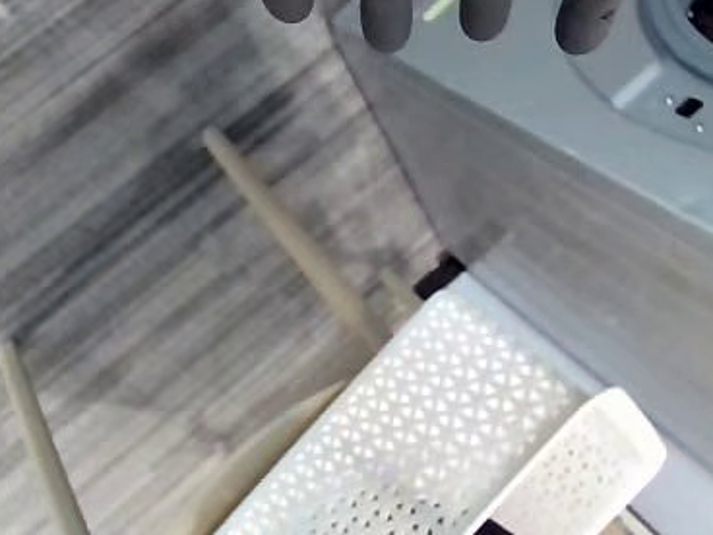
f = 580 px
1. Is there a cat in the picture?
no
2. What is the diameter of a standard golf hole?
about 10.8 cm
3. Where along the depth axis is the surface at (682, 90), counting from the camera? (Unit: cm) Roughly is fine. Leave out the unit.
43
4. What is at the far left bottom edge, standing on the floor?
a beige leg or pole
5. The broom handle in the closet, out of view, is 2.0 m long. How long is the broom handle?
2.0 m
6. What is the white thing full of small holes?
a plastic basket
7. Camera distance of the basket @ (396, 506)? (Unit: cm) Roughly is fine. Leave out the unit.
36
